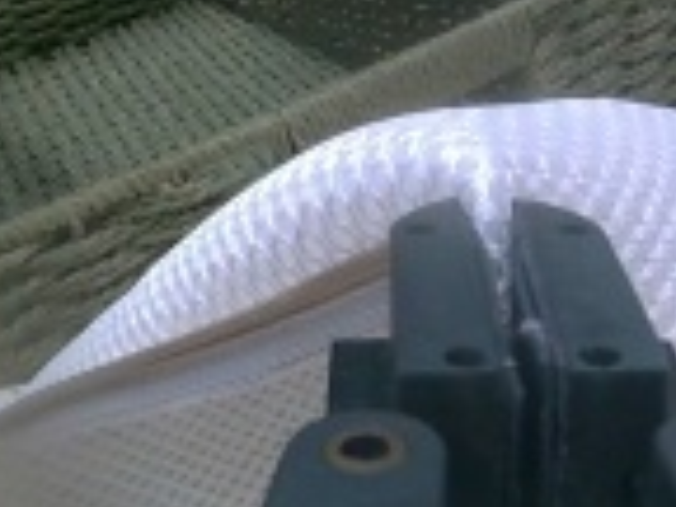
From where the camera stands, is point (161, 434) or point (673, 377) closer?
point (673, 377)

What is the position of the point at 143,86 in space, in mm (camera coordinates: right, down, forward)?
(-103, -90, 551)

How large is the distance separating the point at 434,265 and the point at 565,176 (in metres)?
0.08

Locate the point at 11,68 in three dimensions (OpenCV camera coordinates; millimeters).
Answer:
(-187, -107, 596)

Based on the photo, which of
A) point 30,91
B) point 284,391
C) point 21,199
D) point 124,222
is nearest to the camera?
point 284,391

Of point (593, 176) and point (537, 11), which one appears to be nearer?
point (593, 176)

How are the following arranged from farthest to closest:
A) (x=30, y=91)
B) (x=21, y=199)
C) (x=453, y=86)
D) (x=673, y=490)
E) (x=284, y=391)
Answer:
(x=30, y=91) > (x=21, y=199) > (x=453, y=86) > (x=284, y=391) > (x=673, y=490)

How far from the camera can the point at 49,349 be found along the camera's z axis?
0.823 ft

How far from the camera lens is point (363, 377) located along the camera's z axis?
3.65 inches

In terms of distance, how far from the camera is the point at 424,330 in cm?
8.6

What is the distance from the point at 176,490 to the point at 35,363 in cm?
10.1

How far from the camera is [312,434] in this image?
7.4 centimetres

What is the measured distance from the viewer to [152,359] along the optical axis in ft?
0.55

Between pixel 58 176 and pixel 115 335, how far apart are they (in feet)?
1.09

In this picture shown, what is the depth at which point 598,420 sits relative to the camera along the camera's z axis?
79mm

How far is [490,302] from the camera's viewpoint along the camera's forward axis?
0.09 m

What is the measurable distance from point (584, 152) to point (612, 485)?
0.334 feet

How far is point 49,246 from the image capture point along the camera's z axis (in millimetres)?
237

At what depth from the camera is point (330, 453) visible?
72 millimetres

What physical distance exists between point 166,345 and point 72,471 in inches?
1.01

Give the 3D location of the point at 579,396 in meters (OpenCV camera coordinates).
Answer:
(0.019, 0.011, 0.079)

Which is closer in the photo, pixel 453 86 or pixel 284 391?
pixel 284 391

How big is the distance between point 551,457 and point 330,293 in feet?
0.27
